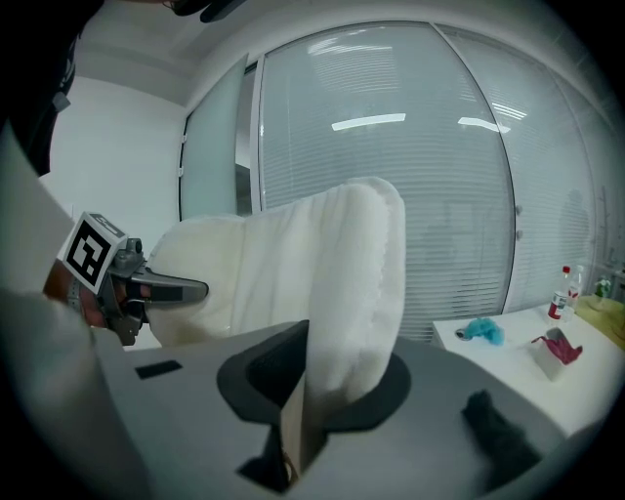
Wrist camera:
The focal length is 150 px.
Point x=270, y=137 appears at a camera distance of 62.6 cm.
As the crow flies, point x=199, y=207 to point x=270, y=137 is 70.1 cm.
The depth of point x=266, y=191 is 67.5 cm.
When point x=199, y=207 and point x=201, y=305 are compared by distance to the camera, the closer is point x=201, y=305.
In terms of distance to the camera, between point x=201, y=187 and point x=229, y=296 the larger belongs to point x=201, y=187.
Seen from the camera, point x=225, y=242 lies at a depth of 19.9 cm.
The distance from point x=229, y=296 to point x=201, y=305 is 4.5 cm.
